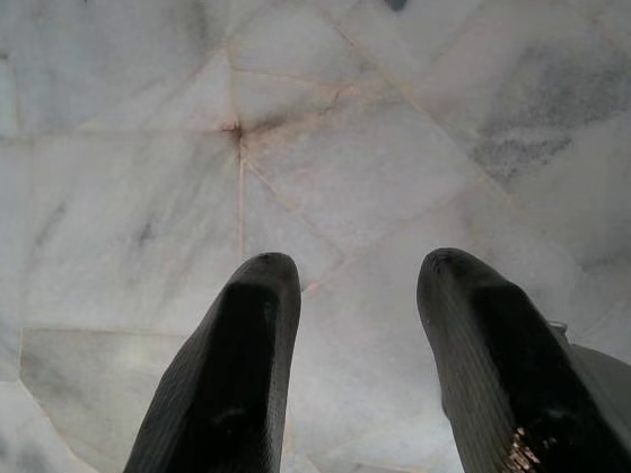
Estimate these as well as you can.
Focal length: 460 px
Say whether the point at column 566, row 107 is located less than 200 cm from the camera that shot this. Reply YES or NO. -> YES
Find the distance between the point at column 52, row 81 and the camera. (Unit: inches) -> Maybe 33.3 in.
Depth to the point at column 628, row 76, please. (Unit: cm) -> Its depth is about 64.1 cm.
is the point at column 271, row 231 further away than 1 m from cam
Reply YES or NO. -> NO
